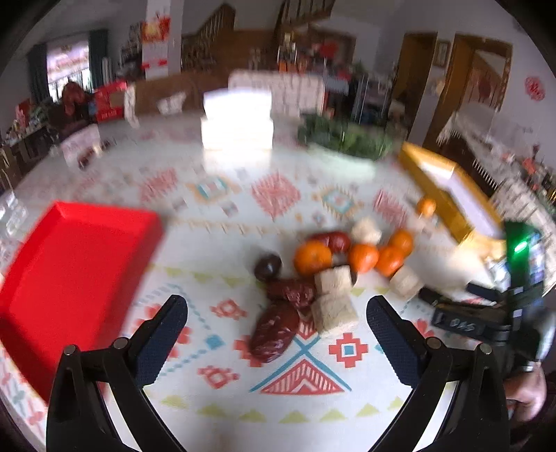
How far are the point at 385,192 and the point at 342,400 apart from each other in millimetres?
327

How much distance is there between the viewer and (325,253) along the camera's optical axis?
0.191 metres

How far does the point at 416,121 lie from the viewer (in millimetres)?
2316

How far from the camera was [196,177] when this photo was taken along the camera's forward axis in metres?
0.305

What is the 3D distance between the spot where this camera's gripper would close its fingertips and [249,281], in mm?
72

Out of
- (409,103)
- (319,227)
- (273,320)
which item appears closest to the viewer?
(273,320)

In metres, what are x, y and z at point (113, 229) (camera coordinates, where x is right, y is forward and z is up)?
(-0.208, 0.213, 0.006)

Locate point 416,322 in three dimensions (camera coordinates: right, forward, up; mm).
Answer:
(147, 177, -92)

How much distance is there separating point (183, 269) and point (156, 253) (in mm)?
41

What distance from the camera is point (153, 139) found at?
41.2cm

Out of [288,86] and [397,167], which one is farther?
[288,86]

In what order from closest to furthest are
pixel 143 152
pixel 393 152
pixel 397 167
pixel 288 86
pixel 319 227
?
pixel 319 227 < pixel 143 152 < pixel 397 167 < pixel 393 152 < pixel 288 86

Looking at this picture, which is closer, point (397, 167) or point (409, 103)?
point (397, 167)

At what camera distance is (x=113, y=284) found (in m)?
0.135

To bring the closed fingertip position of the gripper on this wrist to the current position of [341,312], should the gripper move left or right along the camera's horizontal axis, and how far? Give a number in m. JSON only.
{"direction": "right", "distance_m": 0.049}

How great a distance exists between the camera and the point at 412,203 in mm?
328

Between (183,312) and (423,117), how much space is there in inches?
130.60

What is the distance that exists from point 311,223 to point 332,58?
124.47 inches

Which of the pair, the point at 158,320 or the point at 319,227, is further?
the point at 319,227

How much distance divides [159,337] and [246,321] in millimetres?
104

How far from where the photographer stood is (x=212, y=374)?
0.134 m

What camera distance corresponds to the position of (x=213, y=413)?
11.1 cm

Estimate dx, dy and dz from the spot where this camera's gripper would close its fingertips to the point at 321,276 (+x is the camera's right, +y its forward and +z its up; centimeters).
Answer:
(3.6, 3.7, 0.1)

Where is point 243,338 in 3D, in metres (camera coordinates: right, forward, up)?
(-0.028, 0.158, -0.085)

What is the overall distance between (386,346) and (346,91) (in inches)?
118.70

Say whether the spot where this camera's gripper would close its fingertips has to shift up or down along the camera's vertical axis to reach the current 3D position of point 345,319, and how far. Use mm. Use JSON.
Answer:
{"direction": "down", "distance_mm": 30}

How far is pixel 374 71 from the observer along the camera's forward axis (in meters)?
3.133
